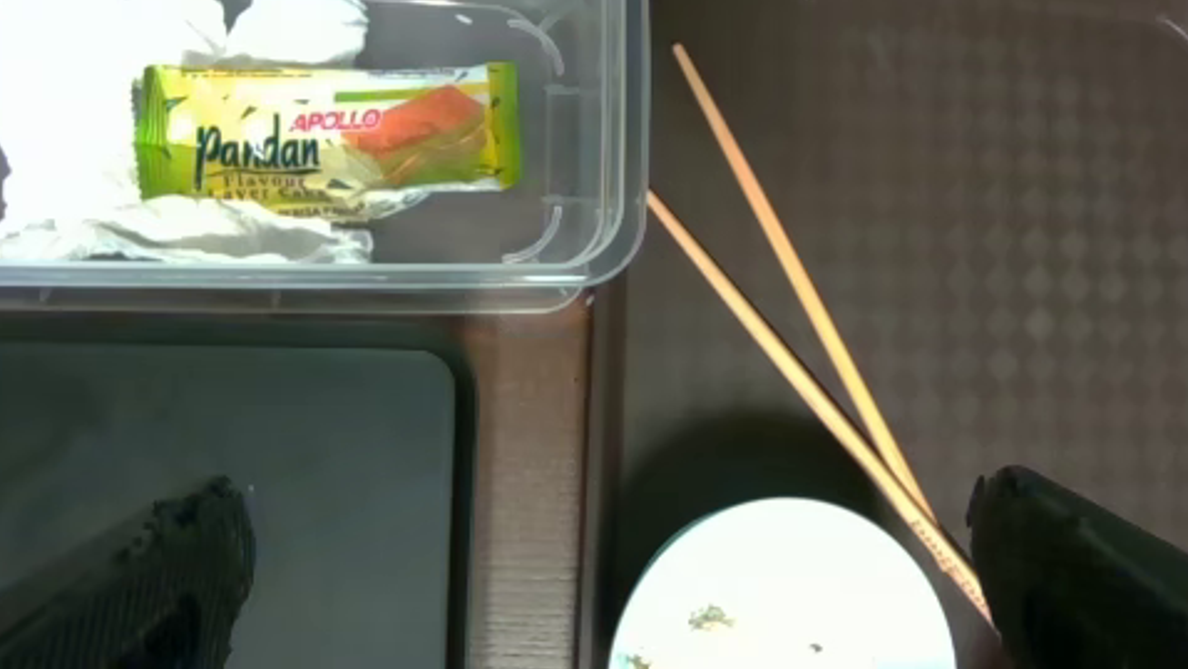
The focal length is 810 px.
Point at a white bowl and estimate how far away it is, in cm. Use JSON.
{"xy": [784, 590], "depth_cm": 30.4}
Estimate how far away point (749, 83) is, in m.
0.346
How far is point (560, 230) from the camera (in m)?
0.322
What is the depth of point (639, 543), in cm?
31.1
